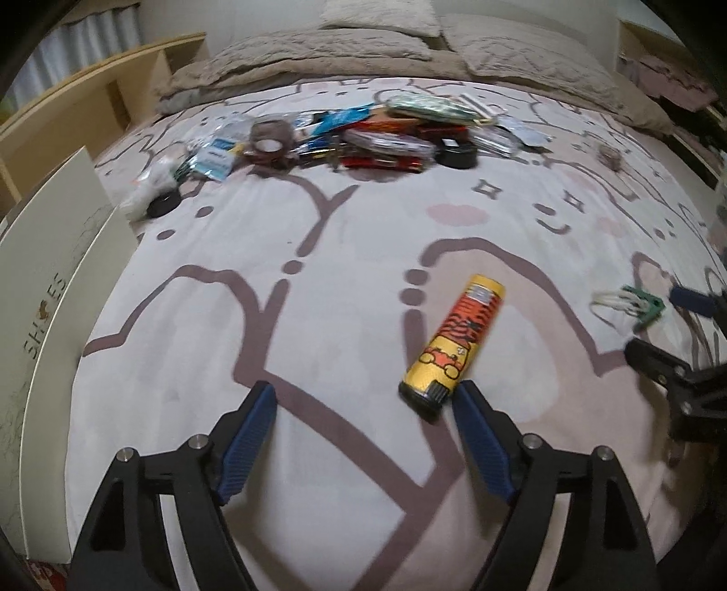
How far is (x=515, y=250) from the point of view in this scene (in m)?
0.164

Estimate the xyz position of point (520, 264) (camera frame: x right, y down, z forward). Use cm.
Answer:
(10.3, -3.0, 15.7)

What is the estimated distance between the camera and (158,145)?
1.301ft

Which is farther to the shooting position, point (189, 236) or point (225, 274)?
point (189, 236)

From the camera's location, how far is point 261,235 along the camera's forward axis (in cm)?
19.4

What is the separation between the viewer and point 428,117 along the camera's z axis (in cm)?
23.8

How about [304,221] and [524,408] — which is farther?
[304,221]

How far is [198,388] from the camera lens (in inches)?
4.91

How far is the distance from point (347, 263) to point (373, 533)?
5.69 inches

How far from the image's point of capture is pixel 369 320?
14.3 cm

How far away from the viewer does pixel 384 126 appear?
0.241 metres

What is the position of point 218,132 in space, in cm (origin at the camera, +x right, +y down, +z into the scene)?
(-18.8, -23.6, 27.7)

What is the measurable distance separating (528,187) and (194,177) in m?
0.389

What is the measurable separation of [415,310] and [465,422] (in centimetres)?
6.4

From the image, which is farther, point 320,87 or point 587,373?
point 320,87

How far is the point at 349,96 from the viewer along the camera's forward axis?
1.384 ft

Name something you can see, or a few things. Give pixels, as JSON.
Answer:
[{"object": "white shoe box", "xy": [41, 291]}]

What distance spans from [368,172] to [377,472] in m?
0.238
